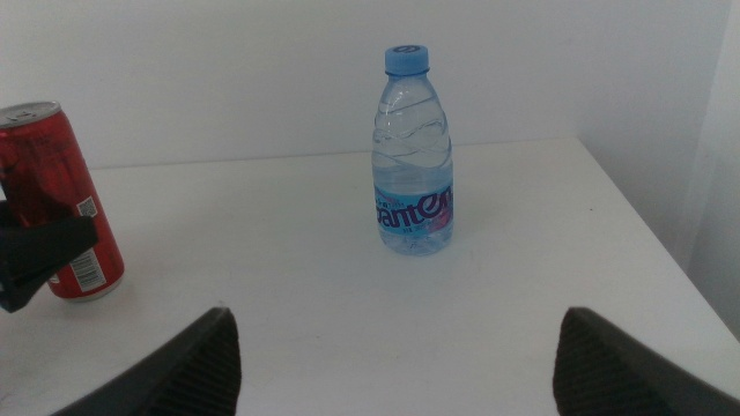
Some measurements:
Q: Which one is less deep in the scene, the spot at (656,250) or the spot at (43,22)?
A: the spot at (656,250)
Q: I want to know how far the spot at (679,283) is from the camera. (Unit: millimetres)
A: around 388 mm
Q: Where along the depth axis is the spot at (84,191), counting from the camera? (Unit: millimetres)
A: around 386 mm
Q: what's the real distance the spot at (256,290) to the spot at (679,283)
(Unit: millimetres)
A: around 320 mm
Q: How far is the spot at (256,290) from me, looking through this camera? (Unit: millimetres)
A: around 417 mm
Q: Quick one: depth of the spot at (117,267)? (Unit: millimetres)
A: around 429 mm
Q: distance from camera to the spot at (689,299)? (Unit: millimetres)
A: around 373 mm
